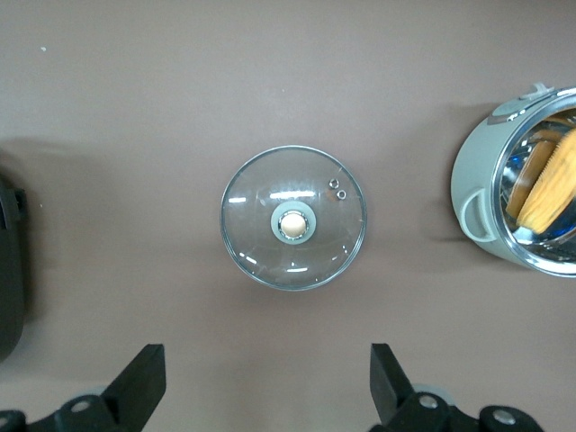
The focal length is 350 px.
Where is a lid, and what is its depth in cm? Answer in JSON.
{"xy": [292, 216], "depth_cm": 52.2}
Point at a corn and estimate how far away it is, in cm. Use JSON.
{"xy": [553, 193], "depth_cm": 47.3}
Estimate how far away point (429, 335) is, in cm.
60.5
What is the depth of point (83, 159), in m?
0.562
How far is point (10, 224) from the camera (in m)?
0.523
